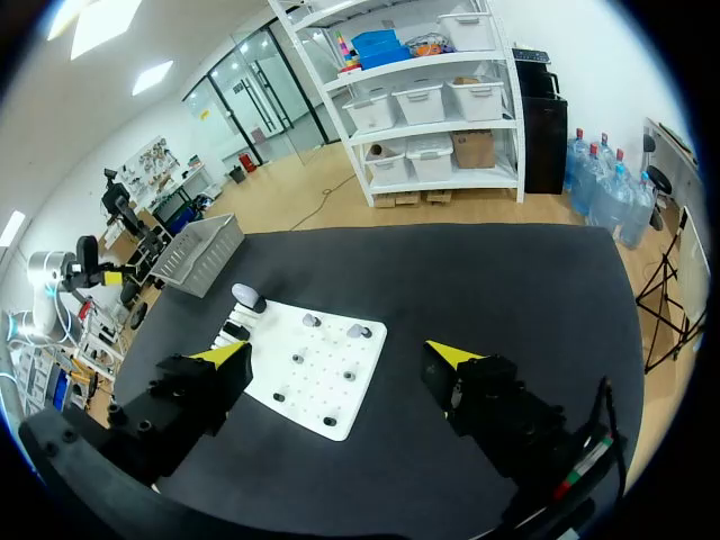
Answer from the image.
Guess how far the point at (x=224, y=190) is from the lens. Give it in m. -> Roughly 4.223 m.
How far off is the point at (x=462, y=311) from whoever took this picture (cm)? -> Roughly 26.6 cm.
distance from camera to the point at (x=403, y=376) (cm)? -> Roughly 24.3 cm.
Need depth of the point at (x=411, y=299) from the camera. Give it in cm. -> Roughly 30.9 cm.
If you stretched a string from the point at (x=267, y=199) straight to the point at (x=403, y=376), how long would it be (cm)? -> Roughly 296.4 cm.
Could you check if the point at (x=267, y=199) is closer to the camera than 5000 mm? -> Yes.
